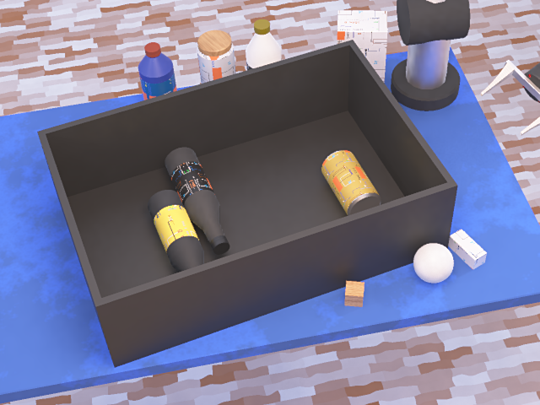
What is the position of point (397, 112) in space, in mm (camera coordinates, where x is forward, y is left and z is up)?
(1650, -221, 155)

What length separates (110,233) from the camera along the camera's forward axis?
1715 millimetres

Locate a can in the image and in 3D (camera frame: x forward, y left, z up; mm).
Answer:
[349, 182], at (1686, -141, 35)

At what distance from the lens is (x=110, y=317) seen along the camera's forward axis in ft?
4.71

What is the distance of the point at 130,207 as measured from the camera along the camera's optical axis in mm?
1755

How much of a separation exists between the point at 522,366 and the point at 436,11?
3.356 feet

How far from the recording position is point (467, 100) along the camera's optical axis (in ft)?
6.26

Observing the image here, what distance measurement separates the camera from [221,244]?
163.2cm

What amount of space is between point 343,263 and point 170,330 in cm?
30.2

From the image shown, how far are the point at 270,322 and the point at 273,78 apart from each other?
1.521ft

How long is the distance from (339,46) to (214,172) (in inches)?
13.00

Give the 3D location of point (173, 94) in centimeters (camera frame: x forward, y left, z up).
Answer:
(170.3, 17.2, 19.1)

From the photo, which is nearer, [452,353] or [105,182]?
[105,182]

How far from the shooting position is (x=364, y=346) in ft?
7.92

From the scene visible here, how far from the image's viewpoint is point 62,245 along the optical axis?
5.596ft

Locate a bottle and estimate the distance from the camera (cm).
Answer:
[156,72], 182.8 cm

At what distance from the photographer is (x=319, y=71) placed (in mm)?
1792

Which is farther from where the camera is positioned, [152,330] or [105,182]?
[105,182]
